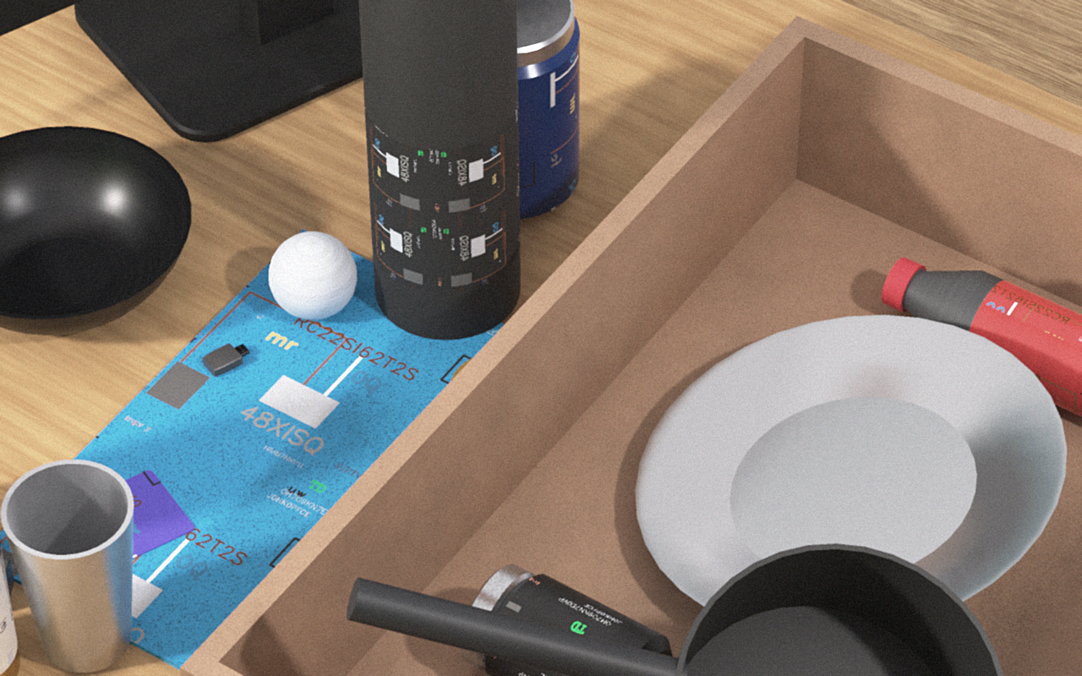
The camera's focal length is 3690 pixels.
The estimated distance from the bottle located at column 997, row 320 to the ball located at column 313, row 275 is 0.40 meters.
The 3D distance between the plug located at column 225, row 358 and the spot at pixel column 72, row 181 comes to 0.17 meters.
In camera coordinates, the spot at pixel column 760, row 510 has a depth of 2.07 meters.
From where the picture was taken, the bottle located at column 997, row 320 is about 2.13 meters away.
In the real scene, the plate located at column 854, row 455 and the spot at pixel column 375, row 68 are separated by 0.35 meters, point to point.
